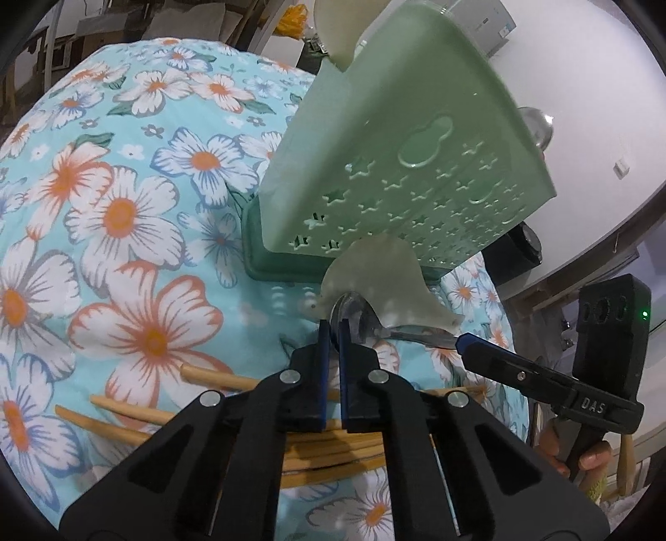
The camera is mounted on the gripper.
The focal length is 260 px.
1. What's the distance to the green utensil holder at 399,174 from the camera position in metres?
0.092 m
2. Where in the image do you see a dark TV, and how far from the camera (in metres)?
not in this picture
